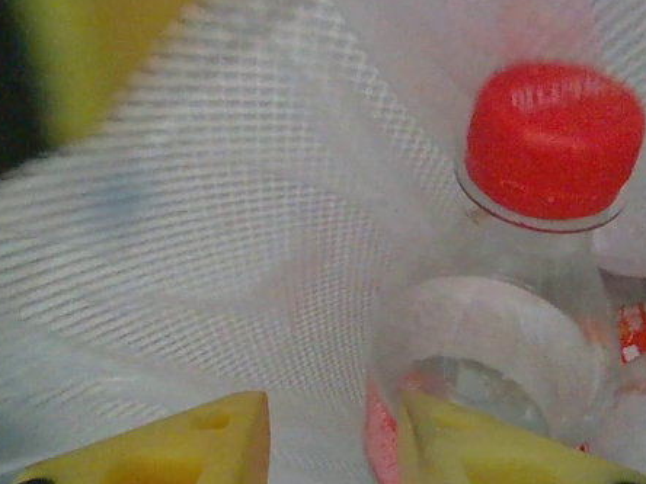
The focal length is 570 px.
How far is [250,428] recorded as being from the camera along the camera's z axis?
8.0 centimetres

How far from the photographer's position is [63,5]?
0.05m

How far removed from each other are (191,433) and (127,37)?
0.166ft

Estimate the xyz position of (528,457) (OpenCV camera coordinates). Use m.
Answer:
(0.026, 0.027, 0.072)

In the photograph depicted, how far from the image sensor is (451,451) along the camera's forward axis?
7.3 cm

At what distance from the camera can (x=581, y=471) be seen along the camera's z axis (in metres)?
0.07

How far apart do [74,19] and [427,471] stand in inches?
2.55

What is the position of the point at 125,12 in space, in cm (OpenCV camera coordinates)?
(-2.1, -2.5, 6.0)

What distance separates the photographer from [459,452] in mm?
72

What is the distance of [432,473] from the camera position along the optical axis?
68mm

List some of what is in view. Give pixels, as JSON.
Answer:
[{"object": "red-capped bottle", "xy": [553, 144]}]

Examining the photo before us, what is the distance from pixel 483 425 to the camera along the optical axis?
0.08 m

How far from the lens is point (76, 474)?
6.7 centimetres

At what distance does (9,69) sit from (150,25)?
0.02 metres
